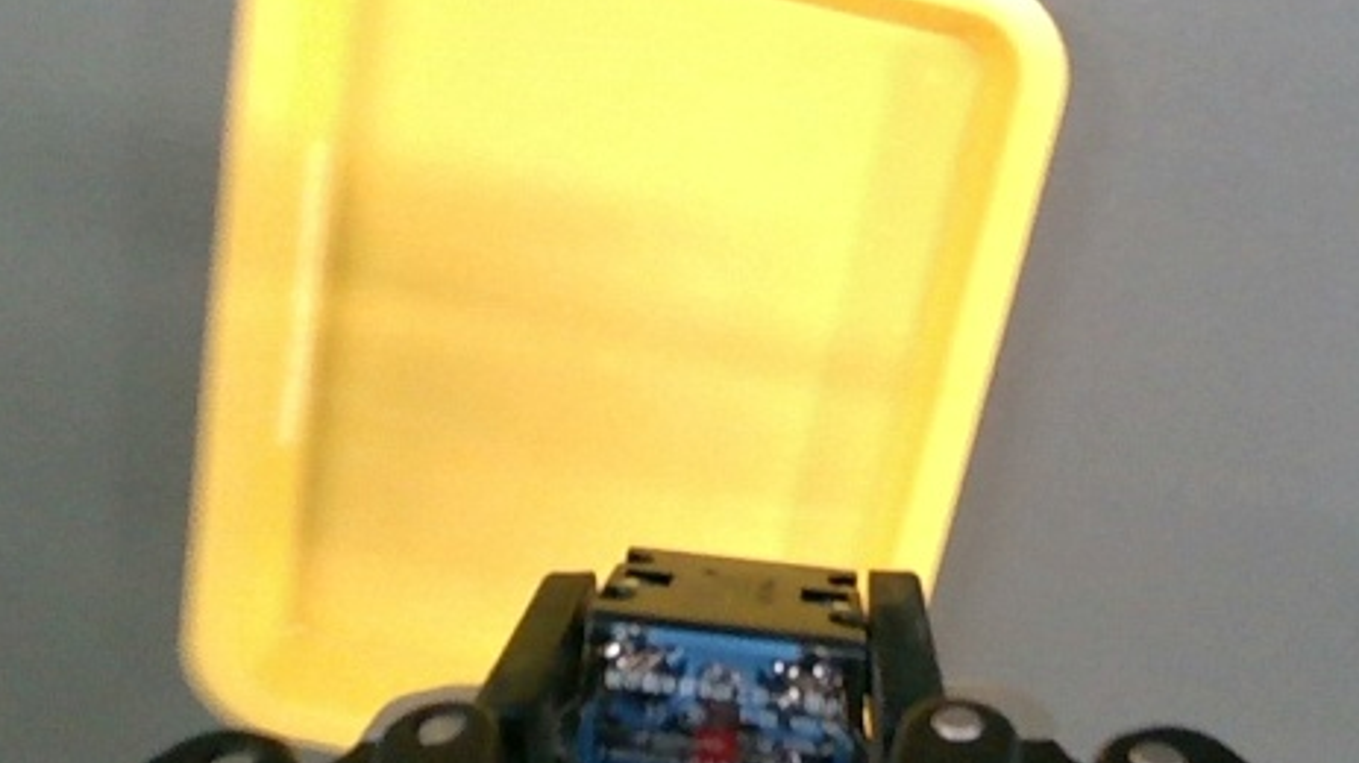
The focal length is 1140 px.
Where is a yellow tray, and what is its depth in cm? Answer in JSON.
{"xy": [626, 203], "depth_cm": 40.8}
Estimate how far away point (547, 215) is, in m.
0.41
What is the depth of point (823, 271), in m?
0.41
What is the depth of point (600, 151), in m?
0.40
